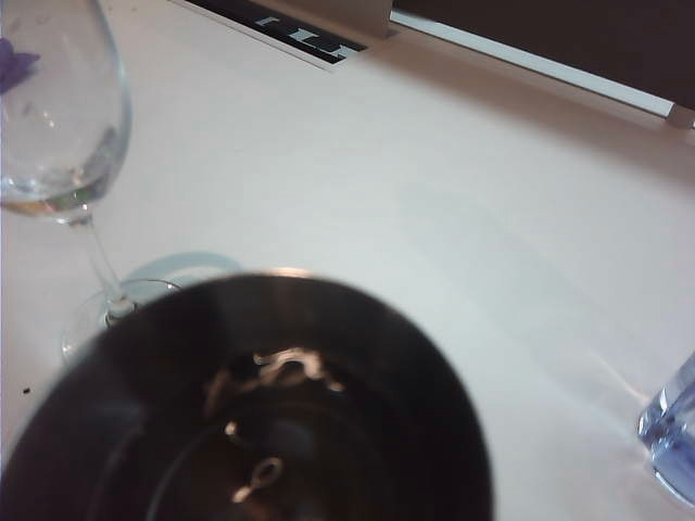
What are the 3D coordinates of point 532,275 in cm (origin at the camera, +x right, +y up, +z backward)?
(11.8, -1.1, -32.8)

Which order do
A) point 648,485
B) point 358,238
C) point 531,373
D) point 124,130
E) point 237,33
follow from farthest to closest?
point 237,33, point 358,238, point 531,373, point 648,485, point 124,130

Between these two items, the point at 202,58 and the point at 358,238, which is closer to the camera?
the point at 358,238

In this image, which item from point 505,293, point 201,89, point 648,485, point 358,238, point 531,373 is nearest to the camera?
point 648,485

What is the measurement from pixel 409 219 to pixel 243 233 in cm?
12.0

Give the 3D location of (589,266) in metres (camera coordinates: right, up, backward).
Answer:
(0.159, -0.005, -0.335)

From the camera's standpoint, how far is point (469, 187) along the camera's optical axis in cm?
39.2

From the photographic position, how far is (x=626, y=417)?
25.9 cm

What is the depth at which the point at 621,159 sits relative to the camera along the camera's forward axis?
0.42 metres

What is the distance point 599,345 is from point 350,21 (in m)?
0.48

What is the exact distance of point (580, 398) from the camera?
10.47 inches

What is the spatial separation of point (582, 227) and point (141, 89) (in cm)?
42.0

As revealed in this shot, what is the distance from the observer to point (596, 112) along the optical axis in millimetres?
479

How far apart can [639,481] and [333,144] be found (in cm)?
32.0

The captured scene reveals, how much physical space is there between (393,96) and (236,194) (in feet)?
0.68

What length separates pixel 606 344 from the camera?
29.1cm

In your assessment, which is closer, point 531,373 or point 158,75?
point 531,373

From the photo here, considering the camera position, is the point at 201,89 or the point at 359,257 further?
the point at 201,89

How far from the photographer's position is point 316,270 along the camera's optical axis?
0.33 metres

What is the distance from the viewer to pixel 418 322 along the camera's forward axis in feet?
0.97

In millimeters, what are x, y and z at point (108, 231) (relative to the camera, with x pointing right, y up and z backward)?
(-171, 19, -346)

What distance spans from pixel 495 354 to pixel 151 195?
0.887 feet

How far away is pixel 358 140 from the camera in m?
0.43
